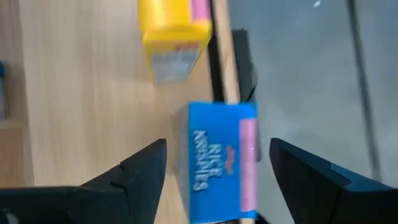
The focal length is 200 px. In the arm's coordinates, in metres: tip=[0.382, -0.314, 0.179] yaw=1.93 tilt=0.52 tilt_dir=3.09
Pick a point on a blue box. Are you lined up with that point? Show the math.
Blue box: pixel (217, 165)
Spot straight below the gripper: (215, 146)
Offset right in the picture ≈ 0.001 m
Offset up in the picture ≈ -0.011 m
Picture right, in the arm's axes = (cos(yaw), sin(yaw)) = (cos(1.93), sin(1.93)) = (-0.352, 0.936)
Picture up, in the arm's axes = (-sin(yaw), cos(yaw)) = (-0.936, -0.352)
Move = offset right * picture right + offset up * picture up = 0.001 * (-0.352, 0.936) + (-0.011) * (-0.936, -0.352) = (0.010, 0.005) m
New position = tip + move = (0.382, -0.314) + (0.010, 0.005) = (0.392, -0.309) m
Length of the move = sqrt(0.010^2 + 0.005^2) = 0.011 m
Lined up (within 0.02 m)? 0.011 < 0.02, so yes
